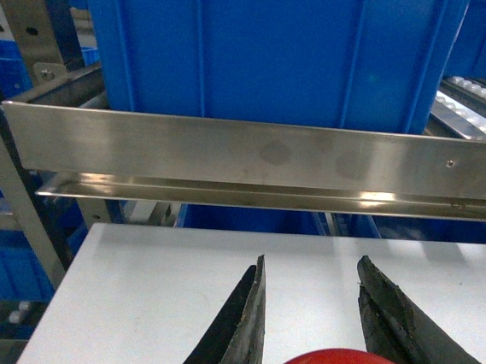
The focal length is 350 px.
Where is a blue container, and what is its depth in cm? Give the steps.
Pixel: (351, 58)
Edges: (102, 60), (446, 60)
Size in pixels = 446 - 102 = 344 px
Actual size ≈ 31.4 cm
Depth = focal length × actual size / size in pixels = 350 × 31.4 / 344 = 31.9 cm
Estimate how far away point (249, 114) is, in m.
0.337
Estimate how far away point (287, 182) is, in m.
0.362
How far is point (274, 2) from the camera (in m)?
0.284
